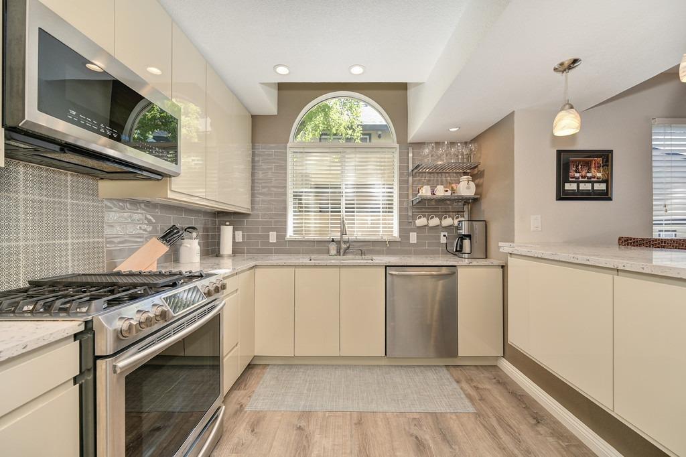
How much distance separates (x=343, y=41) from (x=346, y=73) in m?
0.43

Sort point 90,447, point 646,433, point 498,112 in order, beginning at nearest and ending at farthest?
point 90,447 < point 646,433 < point 498,112

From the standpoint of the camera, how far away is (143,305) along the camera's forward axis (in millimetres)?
1120

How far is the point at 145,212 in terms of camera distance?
217cm

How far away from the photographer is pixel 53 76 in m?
1.04

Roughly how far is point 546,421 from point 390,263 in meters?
1.46

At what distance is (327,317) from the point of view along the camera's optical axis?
2.72 metres

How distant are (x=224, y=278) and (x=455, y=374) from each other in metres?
2.01

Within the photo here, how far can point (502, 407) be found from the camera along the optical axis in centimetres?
211

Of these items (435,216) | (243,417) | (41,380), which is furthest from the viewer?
(435,216)

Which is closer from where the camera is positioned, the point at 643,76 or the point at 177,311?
the point at 177,311

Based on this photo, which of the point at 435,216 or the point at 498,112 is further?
the point at 435,216

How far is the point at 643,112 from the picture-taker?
259cm

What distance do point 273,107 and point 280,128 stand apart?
0.24m

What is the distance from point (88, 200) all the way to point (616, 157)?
3.76m

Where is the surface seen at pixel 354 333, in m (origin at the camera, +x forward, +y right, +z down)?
(2.72, 0.10, 0.91)

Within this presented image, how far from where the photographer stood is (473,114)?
2594 millimetres

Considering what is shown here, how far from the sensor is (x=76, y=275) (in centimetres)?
153

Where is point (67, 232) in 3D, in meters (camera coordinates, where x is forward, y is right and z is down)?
(1.55, -1.37, 0.02)

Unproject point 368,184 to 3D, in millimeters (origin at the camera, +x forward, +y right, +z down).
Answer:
(3469, 287, -488)

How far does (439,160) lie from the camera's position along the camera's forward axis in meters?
3.22

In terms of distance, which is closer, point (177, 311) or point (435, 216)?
point (177, 311)

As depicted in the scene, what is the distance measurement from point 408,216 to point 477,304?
3.73 ft
